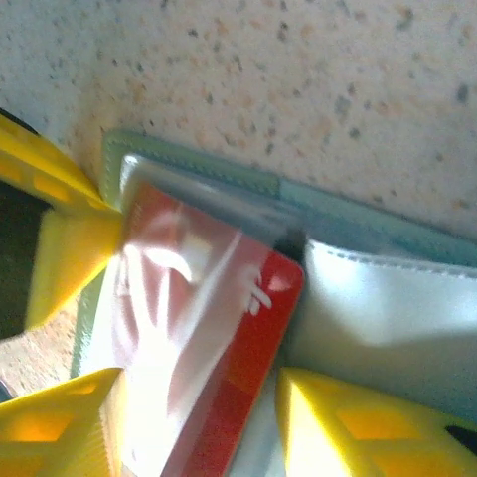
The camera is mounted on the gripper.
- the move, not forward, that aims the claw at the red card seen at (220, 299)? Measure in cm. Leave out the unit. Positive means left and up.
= (-0.4, 2.0)
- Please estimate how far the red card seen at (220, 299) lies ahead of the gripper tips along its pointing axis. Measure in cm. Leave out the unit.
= 0.8
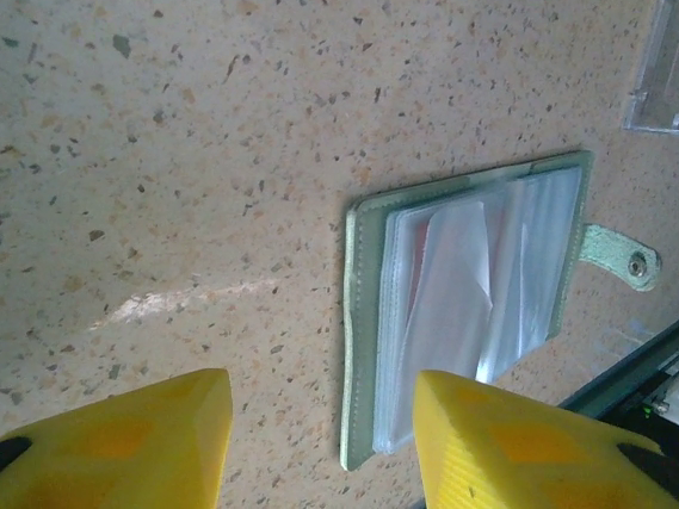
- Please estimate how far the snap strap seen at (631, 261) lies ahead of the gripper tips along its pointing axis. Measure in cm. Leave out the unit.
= 13.1
